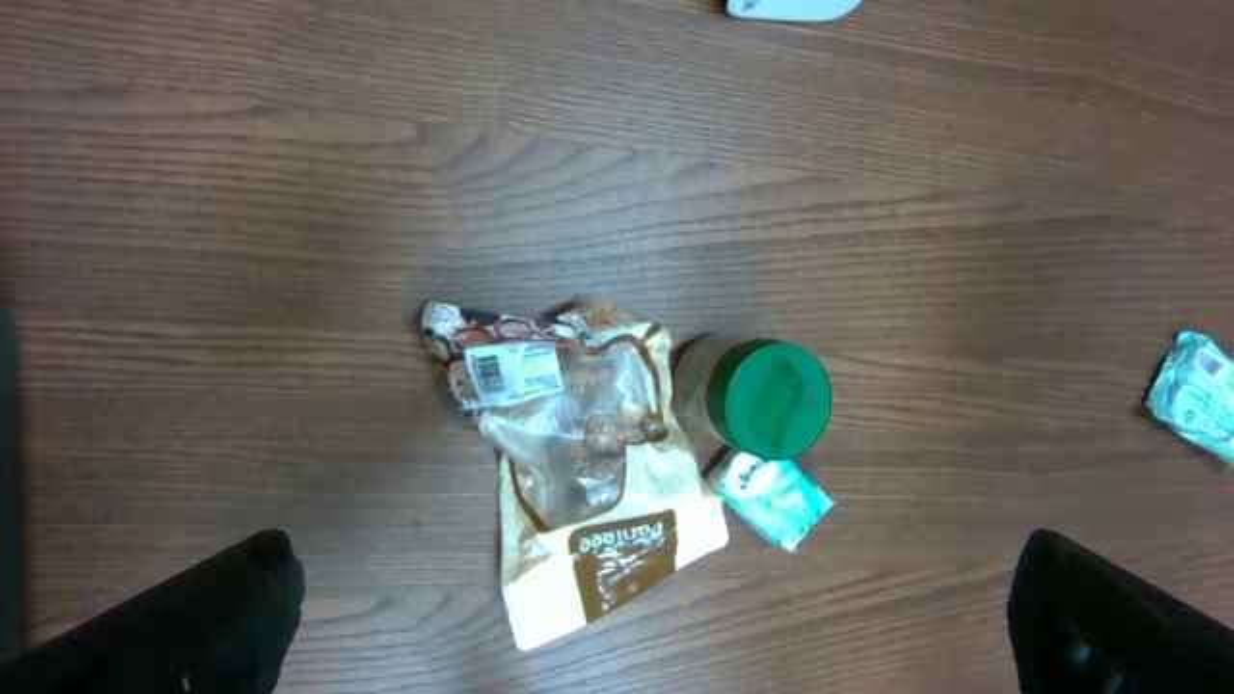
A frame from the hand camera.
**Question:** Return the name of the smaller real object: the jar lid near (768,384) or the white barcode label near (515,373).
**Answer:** white barcode label

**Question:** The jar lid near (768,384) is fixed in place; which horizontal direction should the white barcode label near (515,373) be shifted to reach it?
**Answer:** right

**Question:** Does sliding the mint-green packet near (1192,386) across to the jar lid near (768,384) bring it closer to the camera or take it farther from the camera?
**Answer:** closer

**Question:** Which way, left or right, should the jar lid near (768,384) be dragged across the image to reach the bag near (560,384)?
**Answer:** left

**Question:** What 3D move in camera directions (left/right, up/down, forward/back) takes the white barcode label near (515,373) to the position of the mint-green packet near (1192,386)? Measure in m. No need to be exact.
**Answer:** 0.52 right / 0.02 down / 0.15 forward

